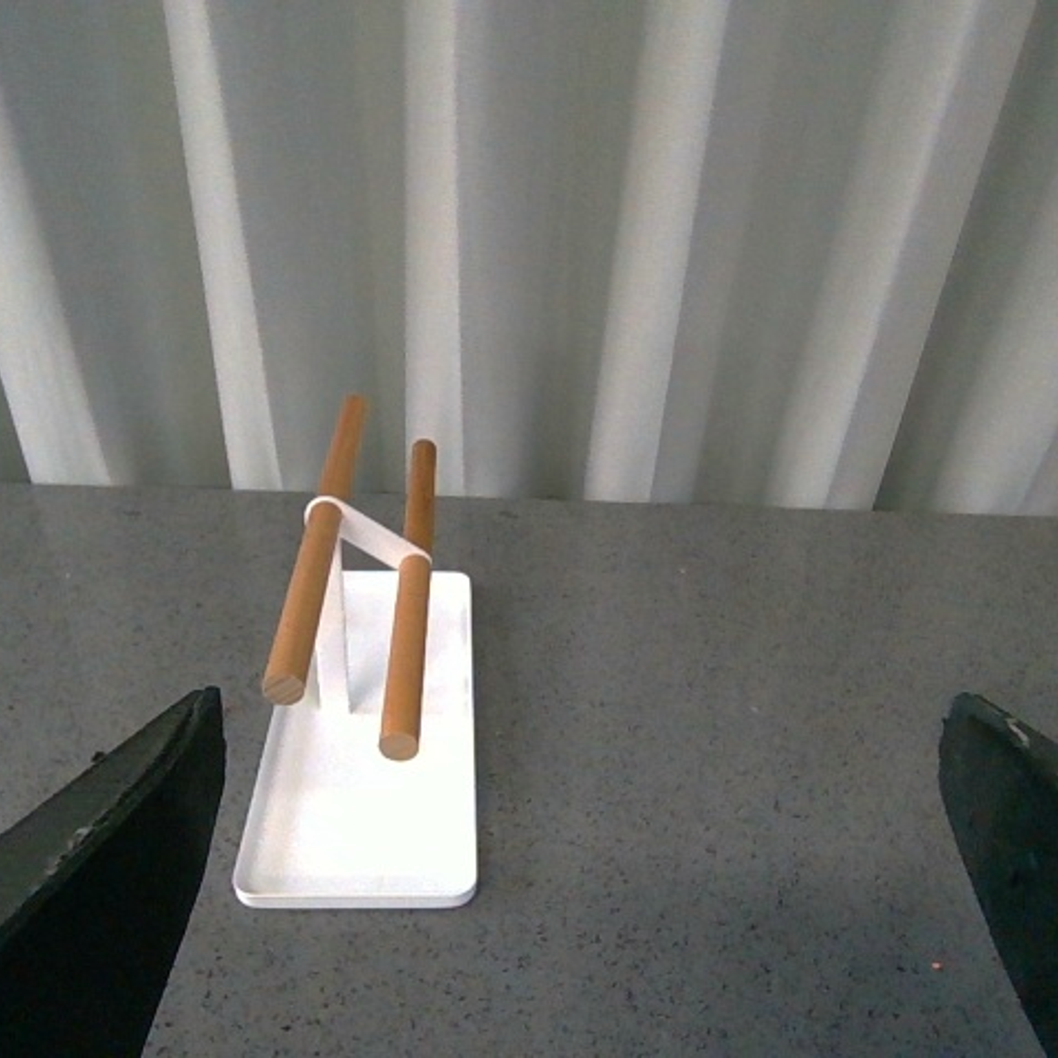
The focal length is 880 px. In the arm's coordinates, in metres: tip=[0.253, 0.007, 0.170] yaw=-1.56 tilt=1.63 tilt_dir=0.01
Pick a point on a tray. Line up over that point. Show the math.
Tray: pixel (360, 829)
Spot straight below the gripper: below the image
Error right in the image ~ -0.065 m
Error up in the image ~ 0.231 m
Image right, in the arm's axes = (cos(yaw), sin(yaw)) = (cos(-1.56), sin(-1.56)) = (0.011, -1.000)
Image up, in the arm's axes = (-sin(yaw), cos(yaw)) = (1.000, 0.011)
Move = error right * image right + error up * image up = -0.065 * (0.011, -1.000) + 0.231 * (1.000, 0.011) = (0.230, 0.068) m
Goal = tip + move = (0.253, 0.007) + (0.230, 0.068) = (0.483, 0.075) m
Distance to move = sqrt(0.230**2 + 0.068**2) = 0.240 m
Lined up before moving (within 0.02 m)? 0.240 >= 0.02, so no
